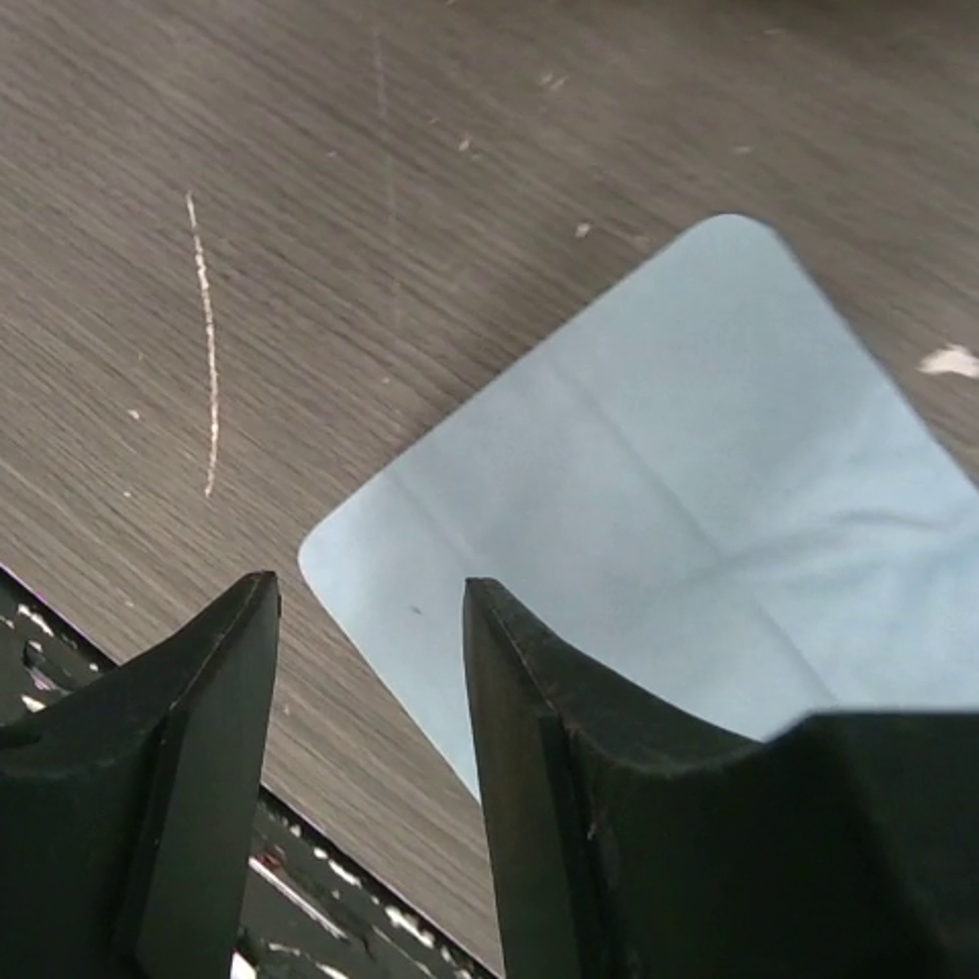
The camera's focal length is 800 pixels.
| the light blue cloth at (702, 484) ahead of fingertips along the tool axis | 3.9 centimetres. |
| measured depth of the small white fleck at (955, 357) | 16.7 centimetres. |
| L/R offset from the fingertips to the small white fleck at (955, 357) | 12.3 centimetres to the right. |
| the light blue cloth horizontal side vs hand | Right. |
